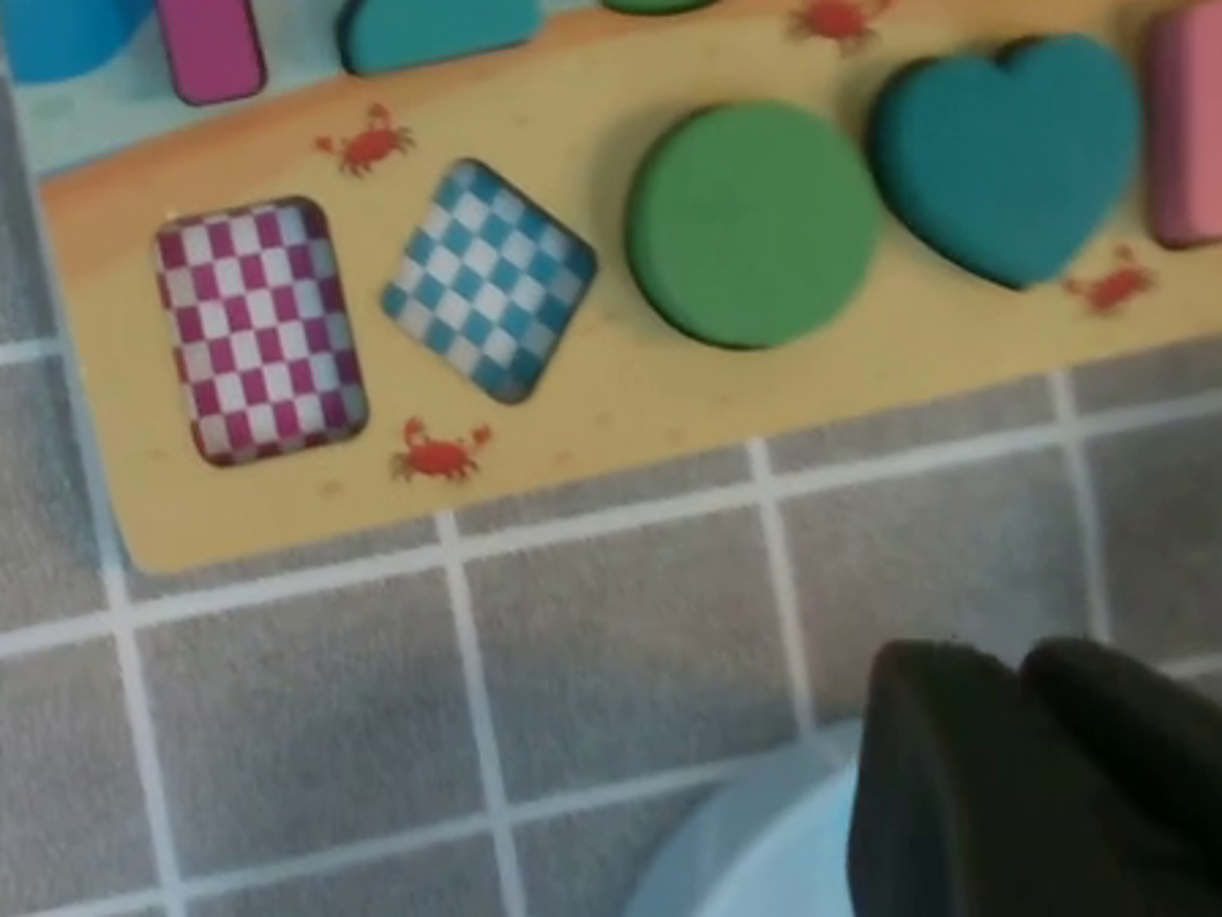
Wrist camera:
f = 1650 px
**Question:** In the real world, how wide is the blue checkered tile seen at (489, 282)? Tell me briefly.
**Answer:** The width of the blue checkered tile seen at (489, 282) is 2.5 cm.

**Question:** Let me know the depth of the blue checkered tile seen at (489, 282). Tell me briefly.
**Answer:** Looking through the camera, the blue checkered tile seen at (489, 282) is about 24.0 cm away.

